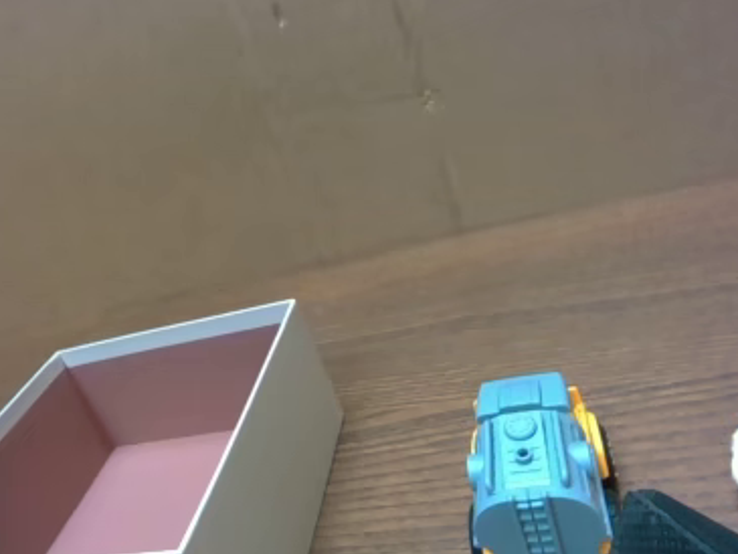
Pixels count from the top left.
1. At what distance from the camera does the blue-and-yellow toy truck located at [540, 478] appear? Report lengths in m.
0.251
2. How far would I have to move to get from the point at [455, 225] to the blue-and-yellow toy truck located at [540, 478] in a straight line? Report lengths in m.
0.399
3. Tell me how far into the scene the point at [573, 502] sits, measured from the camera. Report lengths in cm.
24.2
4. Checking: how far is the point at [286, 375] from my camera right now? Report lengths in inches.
14.0
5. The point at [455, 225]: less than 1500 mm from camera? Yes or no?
yes
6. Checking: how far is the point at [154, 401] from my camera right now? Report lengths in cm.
45.4
